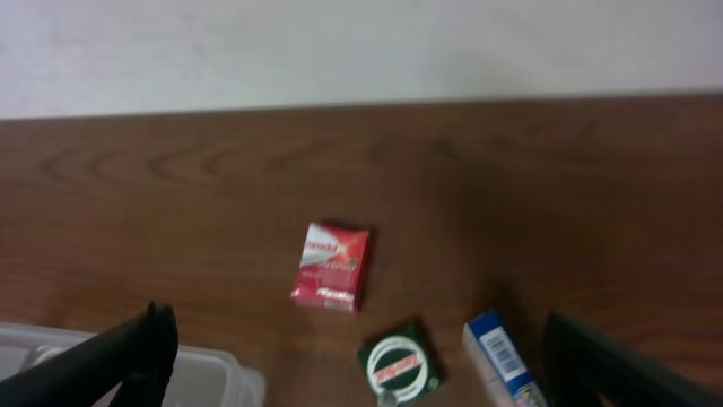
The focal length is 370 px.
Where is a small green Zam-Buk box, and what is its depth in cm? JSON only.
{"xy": [402, 374], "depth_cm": 34.2}
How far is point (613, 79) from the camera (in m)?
0.469
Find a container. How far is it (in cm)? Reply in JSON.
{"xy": [211, 383], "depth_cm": 38.7}
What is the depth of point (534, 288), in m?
0.385
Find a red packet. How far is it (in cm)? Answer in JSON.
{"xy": [328, 287], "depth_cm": 38.5}
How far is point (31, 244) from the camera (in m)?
0.513
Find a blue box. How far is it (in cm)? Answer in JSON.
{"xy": [511, 383], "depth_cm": 26.0}
